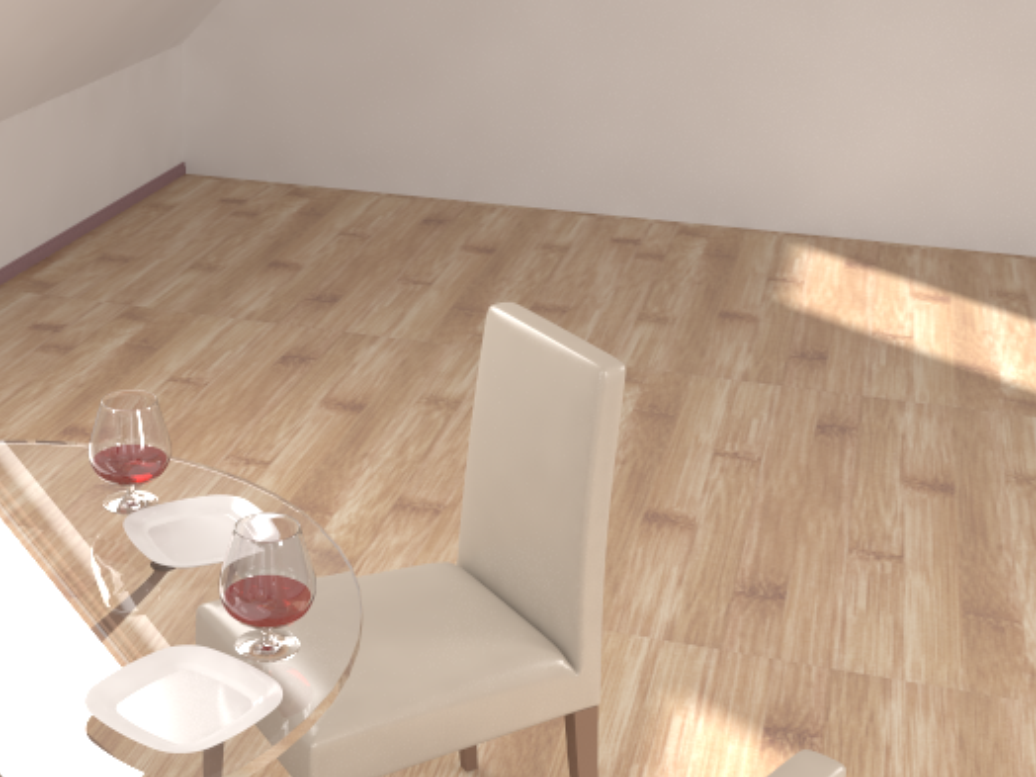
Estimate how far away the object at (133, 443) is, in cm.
289.3
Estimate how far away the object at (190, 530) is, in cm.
278.1
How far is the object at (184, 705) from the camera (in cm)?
231.0
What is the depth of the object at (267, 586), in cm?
245.2
